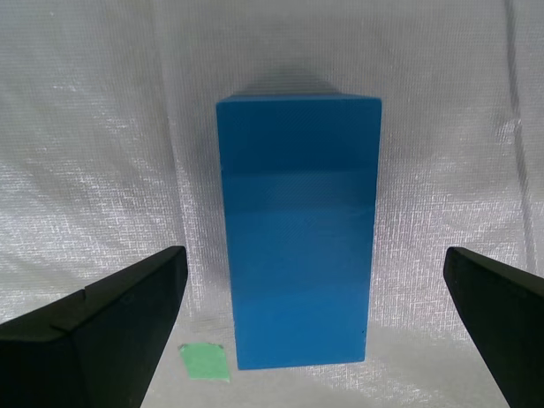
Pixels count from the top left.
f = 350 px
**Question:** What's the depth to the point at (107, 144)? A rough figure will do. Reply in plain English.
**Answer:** About 119 mm from the camera.

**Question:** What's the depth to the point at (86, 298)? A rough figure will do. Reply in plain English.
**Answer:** About 70 mm from the camera.

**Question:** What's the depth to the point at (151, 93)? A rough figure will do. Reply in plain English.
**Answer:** About 113 mm from the camera.

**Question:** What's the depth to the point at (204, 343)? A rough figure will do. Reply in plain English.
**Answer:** About 147 mm from the camera.

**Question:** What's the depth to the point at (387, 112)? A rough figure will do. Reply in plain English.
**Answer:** About 117 mm from the camera.

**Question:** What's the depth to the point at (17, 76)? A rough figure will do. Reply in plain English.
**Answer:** About 111 mm from the camera.

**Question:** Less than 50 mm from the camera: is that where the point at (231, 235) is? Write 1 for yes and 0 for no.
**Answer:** 0

